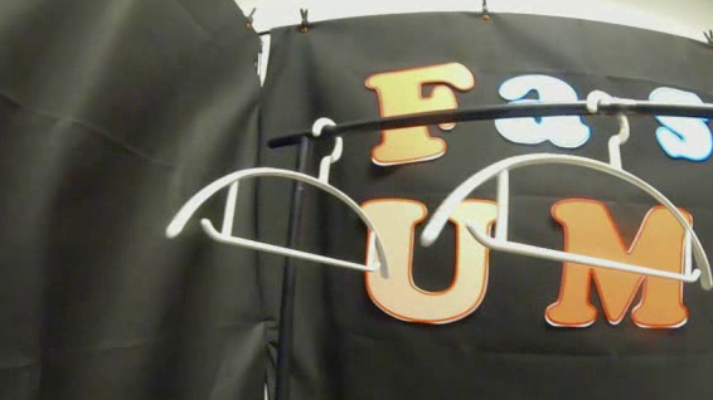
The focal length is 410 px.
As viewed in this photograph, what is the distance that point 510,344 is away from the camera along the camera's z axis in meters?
0.761

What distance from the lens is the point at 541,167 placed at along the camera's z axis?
0.850 metres

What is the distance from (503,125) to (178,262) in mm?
801

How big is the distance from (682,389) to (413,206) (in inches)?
31.86

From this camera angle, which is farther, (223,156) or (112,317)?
(223,156)

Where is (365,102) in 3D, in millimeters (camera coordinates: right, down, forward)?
(26, -304, 1071)

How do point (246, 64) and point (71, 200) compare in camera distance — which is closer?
point (71, 200)

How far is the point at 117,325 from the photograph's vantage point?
53.4 centimetres

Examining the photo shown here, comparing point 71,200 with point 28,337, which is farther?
point 71,200

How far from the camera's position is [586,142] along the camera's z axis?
832 millimetres

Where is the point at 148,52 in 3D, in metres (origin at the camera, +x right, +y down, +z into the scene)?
(-0.391, -0.340, 0.655)

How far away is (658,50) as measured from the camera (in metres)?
0.825

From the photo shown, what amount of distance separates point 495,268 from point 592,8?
1.085m

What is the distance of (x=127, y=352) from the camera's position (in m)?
0.541

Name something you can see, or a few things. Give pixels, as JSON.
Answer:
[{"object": "black rail", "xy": [592, 115]}]

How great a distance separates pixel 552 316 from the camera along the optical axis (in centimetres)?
74.5

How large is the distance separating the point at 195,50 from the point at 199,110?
167 mm

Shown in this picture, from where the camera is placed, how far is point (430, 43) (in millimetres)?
1075
